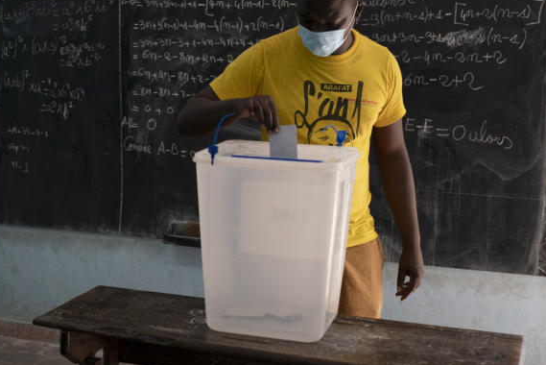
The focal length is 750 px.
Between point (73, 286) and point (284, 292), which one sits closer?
point (284, 292)

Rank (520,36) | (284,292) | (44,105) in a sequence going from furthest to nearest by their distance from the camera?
1. (44,105)
2. (520,36)
3. (284,292)

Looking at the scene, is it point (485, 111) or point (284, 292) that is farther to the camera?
point (485, 111)

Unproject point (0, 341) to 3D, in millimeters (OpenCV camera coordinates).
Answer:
(-1345, 785, 3577)

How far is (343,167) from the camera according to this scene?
1.47 meters

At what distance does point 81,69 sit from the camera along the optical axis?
11.3 feet

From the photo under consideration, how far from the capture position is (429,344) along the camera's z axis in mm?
1643

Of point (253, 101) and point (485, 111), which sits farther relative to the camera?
point (485, 111)

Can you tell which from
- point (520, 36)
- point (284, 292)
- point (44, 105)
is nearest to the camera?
point (284, 292)

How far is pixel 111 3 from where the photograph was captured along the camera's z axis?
3.37m

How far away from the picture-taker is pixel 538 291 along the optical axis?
3062mm

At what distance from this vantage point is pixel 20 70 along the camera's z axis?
352 cm

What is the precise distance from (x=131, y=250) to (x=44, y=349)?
2.14ft

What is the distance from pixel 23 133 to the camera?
355 cm

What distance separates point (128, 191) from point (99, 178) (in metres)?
0.16

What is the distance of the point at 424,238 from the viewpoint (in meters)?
3.13

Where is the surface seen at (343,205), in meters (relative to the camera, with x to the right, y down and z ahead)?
(0.14, 0.05, 1.55)

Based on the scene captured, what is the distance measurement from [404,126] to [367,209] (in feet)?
3.84

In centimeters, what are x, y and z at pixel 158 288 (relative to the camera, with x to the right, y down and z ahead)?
(-54, 50, 348)

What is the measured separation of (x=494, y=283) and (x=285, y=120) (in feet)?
5.25

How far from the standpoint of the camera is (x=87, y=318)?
66.4 inches

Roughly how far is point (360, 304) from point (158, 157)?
1.65 meters

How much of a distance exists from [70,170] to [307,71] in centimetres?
198
